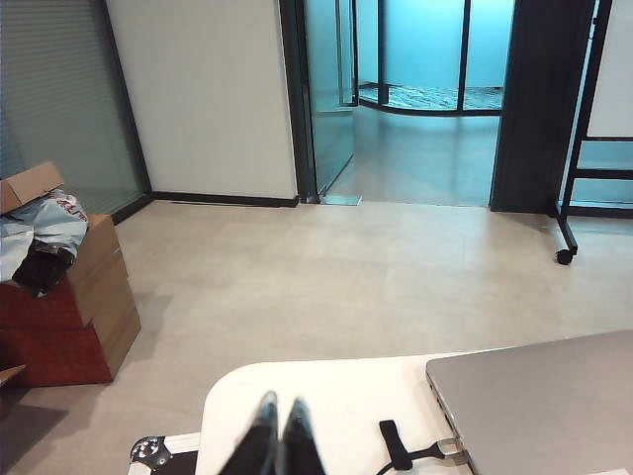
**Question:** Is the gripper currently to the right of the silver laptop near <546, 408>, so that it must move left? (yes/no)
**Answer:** No

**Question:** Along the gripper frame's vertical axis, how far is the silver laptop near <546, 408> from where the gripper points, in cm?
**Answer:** down 21.7

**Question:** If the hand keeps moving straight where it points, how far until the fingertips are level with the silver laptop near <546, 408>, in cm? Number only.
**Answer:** 19.0

